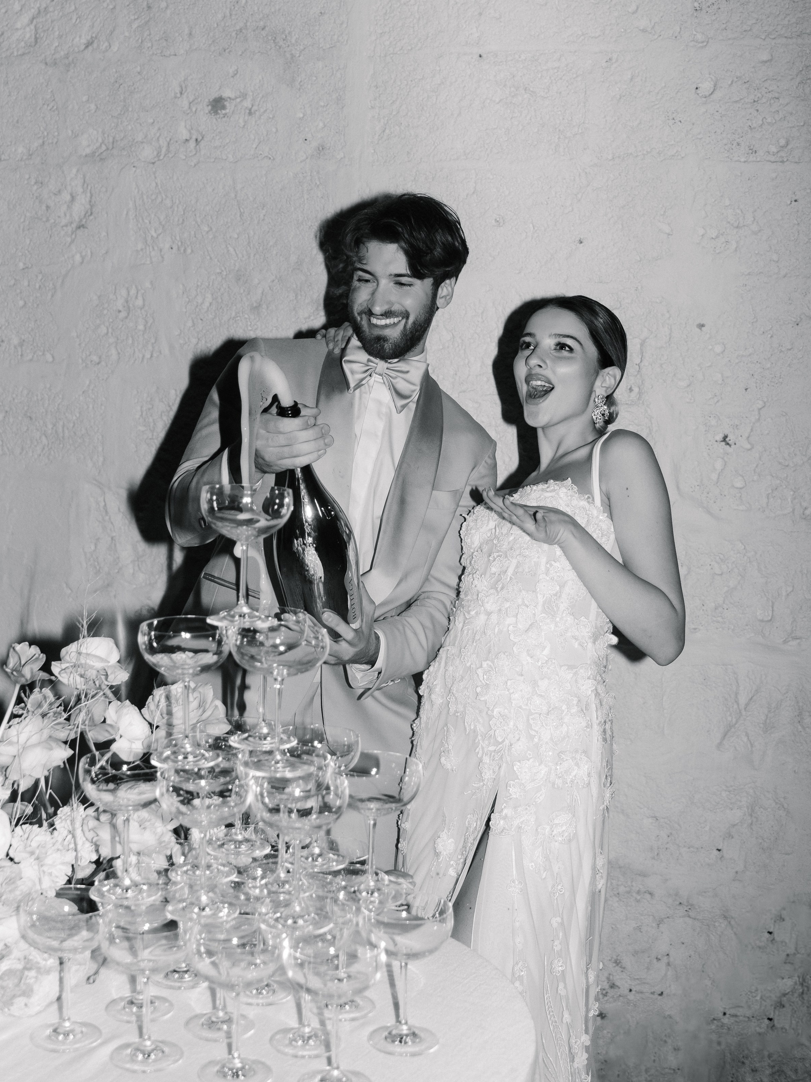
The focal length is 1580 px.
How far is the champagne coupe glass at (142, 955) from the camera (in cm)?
165.5
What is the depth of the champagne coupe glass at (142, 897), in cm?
177.4
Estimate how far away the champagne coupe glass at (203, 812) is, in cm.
163.2
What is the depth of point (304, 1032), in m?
1.59
